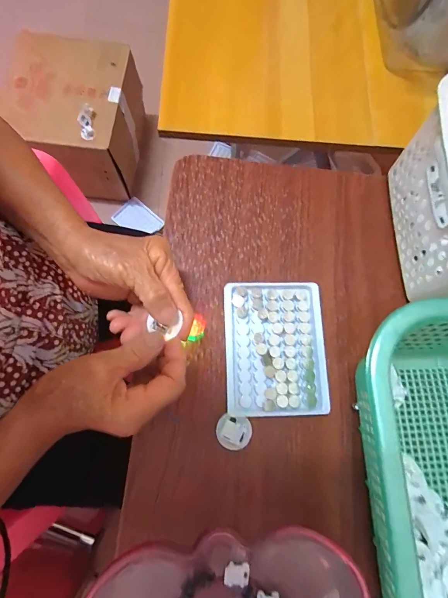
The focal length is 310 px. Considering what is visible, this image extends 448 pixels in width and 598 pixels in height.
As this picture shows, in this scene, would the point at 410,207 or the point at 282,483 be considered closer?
the point at 282,483

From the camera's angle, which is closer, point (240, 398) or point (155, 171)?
point (240, 398)

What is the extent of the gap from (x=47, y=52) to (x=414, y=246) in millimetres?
981

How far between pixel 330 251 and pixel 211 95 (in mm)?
1445

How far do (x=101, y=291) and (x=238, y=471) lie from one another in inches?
8.27

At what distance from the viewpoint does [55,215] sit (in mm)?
271

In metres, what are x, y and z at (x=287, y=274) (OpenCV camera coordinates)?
(0.070, -0.027, 0.339)

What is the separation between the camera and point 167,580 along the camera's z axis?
259mm

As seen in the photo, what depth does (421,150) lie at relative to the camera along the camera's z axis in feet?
0.98

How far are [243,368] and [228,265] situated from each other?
11.2cm

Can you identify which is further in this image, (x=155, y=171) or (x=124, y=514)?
(x=155, y=171)

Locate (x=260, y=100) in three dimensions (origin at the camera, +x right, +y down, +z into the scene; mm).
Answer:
(161, -865, 1339)

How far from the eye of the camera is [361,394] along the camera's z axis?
0.29 meters

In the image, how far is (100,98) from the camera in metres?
0.76

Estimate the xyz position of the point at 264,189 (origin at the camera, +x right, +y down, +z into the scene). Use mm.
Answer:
(48, -131, 367)

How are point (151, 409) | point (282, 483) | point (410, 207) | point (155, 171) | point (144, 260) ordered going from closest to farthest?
point (151, 409) < point (144, 260) < point (282, 483) < point (410, 207) < point (155, 171)

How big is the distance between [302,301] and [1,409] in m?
0.30

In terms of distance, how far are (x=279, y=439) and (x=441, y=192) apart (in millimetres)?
267

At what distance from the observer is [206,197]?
359 mm

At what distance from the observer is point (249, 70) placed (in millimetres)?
1251

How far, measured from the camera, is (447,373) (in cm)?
31.8

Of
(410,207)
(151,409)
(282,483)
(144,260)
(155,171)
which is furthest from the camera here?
(155,171)

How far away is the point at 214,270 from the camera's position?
1.102ft
